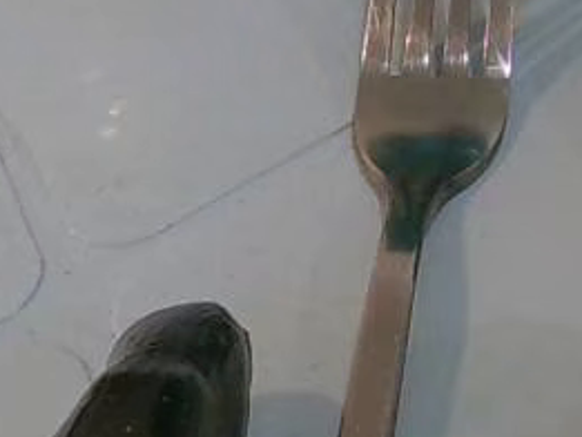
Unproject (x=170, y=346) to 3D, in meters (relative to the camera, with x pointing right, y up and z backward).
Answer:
(-0.013, -0.013, -0.094)

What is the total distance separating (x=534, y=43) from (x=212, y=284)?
0.217 feet

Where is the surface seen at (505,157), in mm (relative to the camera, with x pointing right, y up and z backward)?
(31, 9, -130)

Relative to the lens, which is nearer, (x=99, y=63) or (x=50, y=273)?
(x=50, y=273)

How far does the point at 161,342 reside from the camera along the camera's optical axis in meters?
0.10

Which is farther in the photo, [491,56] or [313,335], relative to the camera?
[491,56]

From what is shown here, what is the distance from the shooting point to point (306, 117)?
0.463 feet

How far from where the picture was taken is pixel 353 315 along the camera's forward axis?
0.11 metres

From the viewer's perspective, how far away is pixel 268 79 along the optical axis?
5.87 inches

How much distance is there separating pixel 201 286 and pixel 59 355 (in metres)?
0.02

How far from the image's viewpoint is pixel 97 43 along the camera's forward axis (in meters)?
0.16

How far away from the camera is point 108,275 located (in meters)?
0.12

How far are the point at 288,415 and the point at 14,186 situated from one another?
61 mm

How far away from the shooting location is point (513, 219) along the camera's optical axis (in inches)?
4.79

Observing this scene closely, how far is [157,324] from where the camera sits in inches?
4.03

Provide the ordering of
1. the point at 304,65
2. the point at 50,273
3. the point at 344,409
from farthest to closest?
1. the point at 304,65
2. the point at 50,273
3. the point at 344,409

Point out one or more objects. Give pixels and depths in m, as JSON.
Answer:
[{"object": "fork", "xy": [395, 286], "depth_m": 0.115}]
